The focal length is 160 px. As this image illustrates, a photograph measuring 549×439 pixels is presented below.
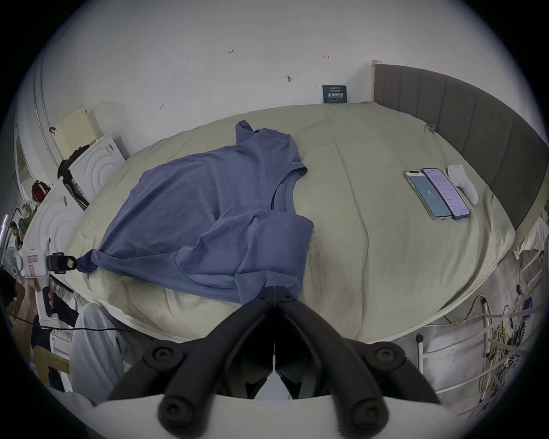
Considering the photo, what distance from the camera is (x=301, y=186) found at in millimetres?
312

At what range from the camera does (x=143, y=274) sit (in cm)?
20.8

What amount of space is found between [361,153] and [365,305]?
1.172ft

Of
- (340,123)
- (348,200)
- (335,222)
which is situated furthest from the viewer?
(340,123)

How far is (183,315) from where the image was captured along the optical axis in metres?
0.182

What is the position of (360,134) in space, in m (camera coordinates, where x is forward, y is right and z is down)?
(0.426, 0.272, -0.271)

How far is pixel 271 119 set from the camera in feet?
2.140

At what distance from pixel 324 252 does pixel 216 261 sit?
0.496ft

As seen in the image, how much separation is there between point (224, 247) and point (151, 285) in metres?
0.163

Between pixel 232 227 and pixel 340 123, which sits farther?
pixel 340 123

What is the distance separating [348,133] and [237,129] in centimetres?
35.5

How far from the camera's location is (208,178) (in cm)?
38.9

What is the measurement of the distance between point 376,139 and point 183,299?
2.016 ft

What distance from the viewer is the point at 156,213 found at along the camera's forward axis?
339mm

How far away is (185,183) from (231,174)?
14.1 centimetres

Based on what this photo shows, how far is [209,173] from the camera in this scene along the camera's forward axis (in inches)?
15.82

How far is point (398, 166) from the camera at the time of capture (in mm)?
311

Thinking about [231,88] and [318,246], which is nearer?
[318,246]

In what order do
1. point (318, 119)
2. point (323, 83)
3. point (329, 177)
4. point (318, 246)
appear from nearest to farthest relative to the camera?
point (318, 246), point (329, 177), point (318, 119), point (323, 83)

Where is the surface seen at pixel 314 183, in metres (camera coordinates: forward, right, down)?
(0.313, 0.080, -0.072)

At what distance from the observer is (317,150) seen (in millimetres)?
393

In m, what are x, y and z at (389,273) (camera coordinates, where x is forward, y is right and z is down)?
(0.179, 0.157, 0.074)

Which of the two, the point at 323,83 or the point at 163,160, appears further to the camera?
the point at 323,83
